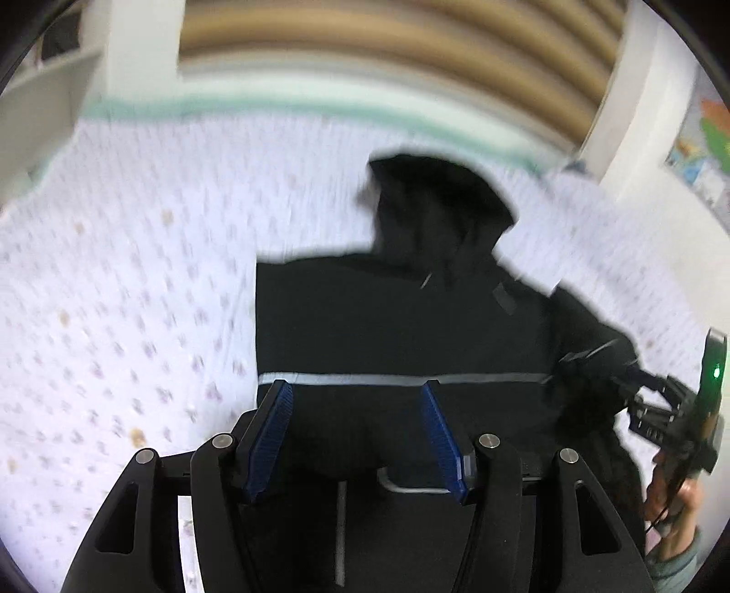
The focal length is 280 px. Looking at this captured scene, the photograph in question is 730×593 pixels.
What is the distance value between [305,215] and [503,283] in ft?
0.969

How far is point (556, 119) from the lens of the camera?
2.026ft

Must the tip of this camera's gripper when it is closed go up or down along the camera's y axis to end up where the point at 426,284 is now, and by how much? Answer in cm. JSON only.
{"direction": "up", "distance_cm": 6.4}

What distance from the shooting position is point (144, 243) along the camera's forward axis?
0.973ft

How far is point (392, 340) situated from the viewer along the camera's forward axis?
27.6cm

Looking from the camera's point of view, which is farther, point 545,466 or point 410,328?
point 410,328

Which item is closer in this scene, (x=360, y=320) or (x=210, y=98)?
(x=360, y=320)

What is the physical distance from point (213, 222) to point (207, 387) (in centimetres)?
23.8

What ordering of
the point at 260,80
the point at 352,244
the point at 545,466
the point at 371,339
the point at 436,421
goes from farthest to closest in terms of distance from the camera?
the point at 260,80
the point at 352,244
the point at 371,339
the point at 436,421
the point at 545,466

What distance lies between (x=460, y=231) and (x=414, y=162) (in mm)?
133

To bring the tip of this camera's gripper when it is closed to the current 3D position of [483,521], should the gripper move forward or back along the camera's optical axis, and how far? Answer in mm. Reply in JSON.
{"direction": "back", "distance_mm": 84}

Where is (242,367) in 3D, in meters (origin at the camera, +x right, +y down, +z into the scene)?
(-0.109, 0.054, 0.240)

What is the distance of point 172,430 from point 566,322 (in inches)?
18.57

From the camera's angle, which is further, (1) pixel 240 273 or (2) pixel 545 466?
(1) pixel 240 273

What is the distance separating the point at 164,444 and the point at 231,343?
0.120 m

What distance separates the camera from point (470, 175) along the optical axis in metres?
0.403

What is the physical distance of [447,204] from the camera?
442 millimetres

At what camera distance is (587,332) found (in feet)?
1.007

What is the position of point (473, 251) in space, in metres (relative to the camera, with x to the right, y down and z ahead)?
(0.164, -0.085, 0.382)

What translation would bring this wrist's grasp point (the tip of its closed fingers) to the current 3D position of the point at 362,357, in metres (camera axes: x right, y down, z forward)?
(0.002, 0.010, 0.130)

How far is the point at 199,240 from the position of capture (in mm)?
320

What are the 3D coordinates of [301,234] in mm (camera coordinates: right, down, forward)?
(-81, -101, 366)

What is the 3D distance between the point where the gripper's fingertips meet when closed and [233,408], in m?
0.148

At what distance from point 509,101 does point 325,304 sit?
0.872 m

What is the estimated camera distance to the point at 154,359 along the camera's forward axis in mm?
220

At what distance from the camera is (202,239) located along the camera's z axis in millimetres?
323

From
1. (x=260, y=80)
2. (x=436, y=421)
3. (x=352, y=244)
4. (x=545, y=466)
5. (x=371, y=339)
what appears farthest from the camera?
(x=260, y=80)
